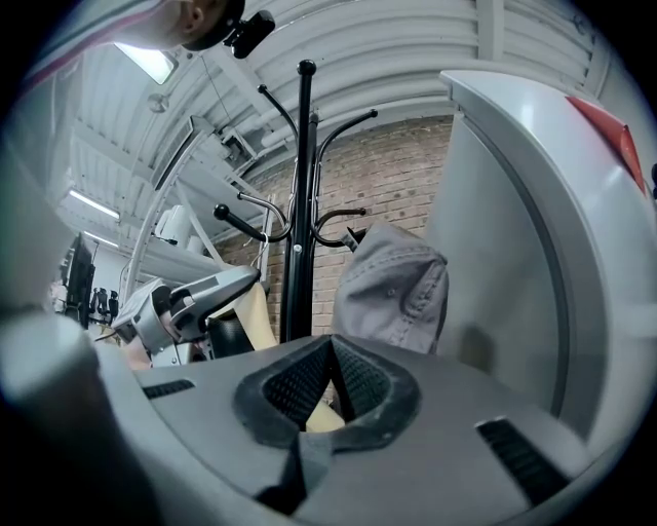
hey which is further back, the spot at (249, 215) or the spot at (204, 300) The spot at (249, 215).
Using depth, how far is the spot at (361, 266) from the spot at (286, 161)? Roughly is fine. 1488 mm.
Does the camera see the spot at (201, 308) at a greater distance than the spot at (354, 140)? No.
Depth ordering question: the spot at (361, 266) in front of the spot at (286, 161) relative to the camera? Yes.
Find the distance between the spot at (215, 327) and the camera. Roughly is fine. 154 mm.
How much is the distance from the spot at (201, 308) to the spot at (215, 327)? Roughly is fine. 42 mm.
